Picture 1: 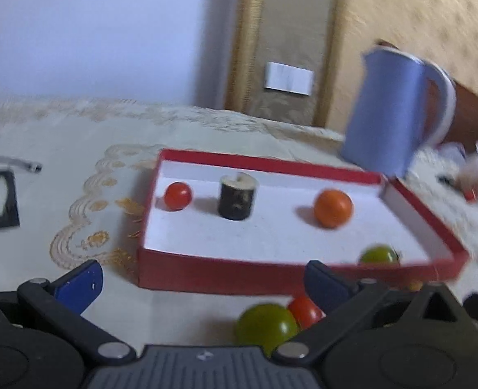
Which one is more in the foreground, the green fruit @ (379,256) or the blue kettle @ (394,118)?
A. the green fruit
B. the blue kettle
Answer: A
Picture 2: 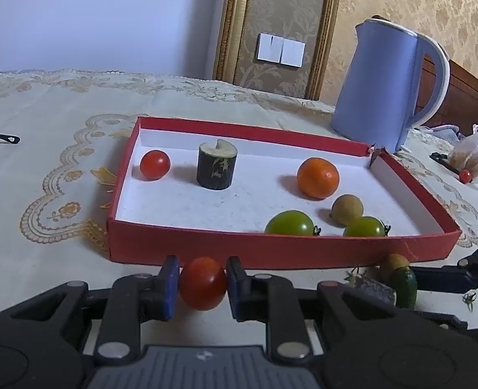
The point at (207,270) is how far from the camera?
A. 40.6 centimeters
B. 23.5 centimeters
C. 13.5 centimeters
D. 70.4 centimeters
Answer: C
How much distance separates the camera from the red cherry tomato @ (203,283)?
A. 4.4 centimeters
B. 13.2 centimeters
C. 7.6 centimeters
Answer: B
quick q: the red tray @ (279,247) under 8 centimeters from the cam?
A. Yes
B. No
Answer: B
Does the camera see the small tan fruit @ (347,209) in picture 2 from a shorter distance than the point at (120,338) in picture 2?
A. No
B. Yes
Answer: A
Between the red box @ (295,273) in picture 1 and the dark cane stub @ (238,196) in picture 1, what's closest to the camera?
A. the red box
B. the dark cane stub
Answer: A
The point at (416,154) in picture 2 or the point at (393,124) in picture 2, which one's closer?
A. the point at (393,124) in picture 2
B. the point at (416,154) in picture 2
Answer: A
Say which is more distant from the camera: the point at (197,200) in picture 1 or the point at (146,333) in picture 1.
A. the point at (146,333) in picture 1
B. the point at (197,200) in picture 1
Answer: B
